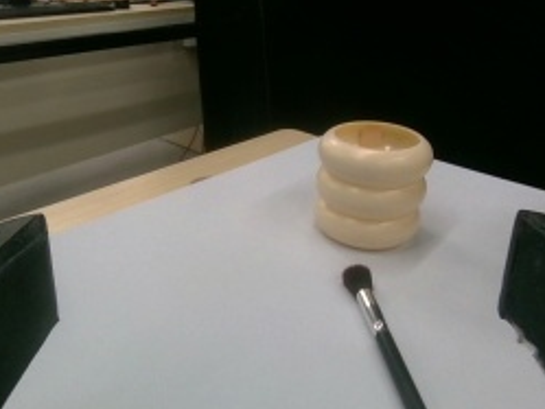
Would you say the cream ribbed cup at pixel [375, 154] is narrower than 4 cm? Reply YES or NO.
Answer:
NO.
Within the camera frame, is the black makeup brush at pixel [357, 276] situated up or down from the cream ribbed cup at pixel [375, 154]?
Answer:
Down.
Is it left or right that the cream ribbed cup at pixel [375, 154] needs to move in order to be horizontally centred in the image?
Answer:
Left.
